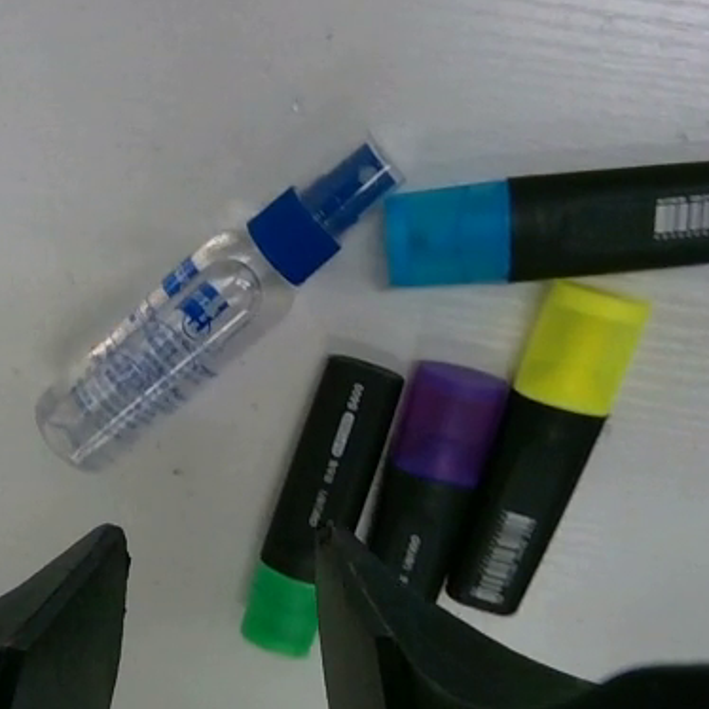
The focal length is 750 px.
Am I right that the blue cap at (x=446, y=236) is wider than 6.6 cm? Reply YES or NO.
NO
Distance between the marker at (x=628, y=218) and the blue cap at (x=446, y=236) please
4.4 cm
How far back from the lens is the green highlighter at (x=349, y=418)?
22.3 cm
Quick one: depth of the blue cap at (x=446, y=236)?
19.6 cm
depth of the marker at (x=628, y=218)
18.4 cm
